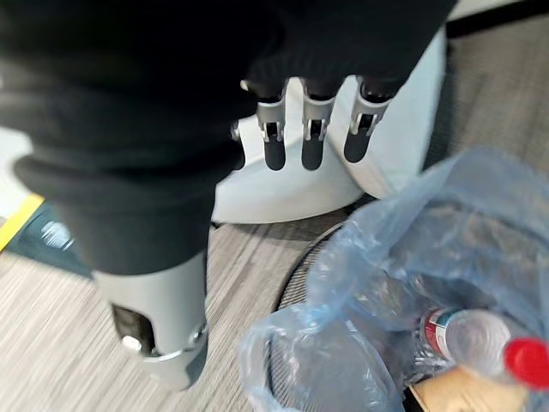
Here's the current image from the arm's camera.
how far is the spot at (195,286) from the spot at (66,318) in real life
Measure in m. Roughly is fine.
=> 1.44 m
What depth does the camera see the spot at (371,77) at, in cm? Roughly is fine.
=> 6 cm
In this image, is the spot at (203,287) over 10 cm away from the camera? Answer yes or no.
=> No
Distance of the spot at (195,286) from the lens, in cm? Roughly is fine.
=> 7 cm
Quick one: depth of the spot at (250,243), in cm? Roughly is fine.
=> 74 cm
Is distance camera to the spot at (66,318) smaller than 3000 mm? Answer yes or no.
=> Yes
